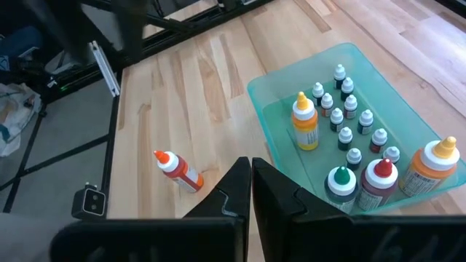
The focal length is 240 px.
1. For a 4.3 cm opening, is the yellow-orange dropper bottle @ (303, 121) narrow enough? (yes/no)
Yes.
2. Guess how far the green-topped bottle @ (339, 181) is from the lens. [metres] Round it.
About 0.24 m from the camera.
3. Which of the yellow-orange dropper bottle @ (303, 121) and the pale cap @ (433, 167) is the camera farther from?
The yellow-orange dropper bottle is the more distant one.
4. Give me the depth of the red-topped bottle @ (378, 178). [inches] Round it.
Close to 9 in.
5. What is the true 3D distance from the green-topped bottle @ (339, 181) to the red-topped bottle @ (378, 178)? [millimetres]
Somewhere around 37 mm.
